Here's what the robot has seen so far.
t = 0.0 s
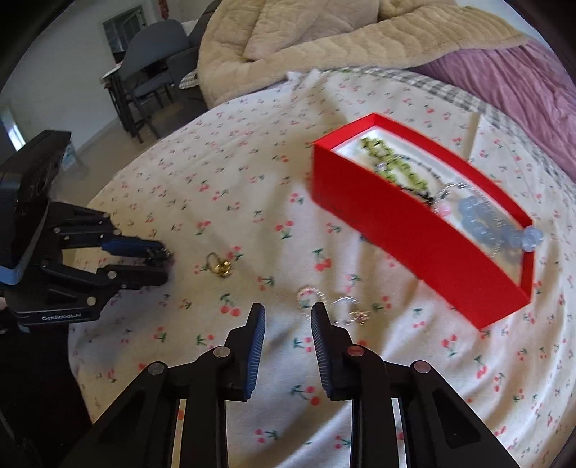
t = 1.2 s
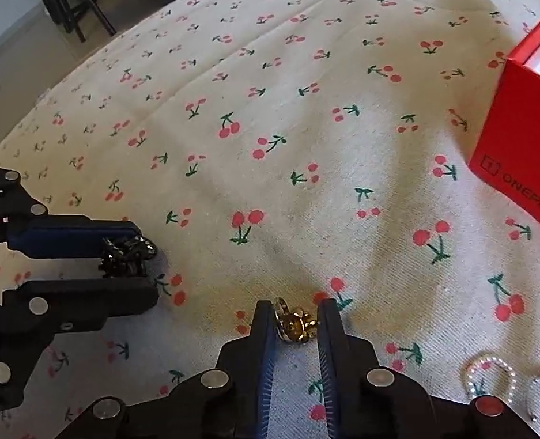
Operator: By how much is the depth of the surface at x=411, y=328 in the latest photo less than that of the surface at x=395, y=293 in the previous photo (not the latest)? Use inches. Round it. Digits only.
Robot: 1
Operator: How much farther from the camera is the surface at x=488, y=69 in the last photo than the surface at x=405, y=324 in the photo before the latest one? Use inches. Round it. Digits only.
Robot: 1
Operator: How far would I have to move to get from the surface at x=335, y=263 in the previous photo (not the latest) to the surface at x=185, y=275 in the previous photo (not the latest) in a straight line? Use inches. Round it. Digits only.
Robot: 5
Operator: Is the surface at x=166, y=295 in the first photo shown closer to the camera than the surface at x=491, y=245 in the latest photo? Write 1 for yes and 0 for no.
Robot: 0
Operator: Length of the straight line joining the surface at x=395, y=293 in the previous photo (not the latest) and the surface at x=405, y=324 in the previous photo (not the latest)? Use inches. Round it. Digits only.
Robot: 1
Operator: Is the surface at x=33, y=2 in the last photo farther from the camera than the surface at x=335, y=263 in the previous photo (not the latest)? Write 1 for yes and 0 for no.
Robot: 1
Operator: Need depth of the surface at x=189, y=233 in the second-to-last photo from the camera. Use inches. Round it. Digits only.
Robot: 7
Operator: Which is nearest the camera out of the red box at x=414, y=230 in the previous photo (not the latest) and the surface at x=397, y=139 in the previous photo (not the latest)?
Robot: red box at x=414, y=230 in the previous photo (not the latest)
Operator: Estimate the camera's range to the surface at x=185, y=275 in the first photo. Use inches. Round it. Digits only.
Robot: 7
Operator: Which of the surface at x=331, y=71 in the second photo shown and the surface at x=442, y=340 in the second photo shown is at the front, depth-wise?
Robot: surface at x=442, y=340 in the second photo shown
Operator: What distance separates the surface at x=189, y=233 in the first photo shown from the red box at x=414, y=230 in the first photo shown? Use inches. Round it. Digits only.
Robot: 7
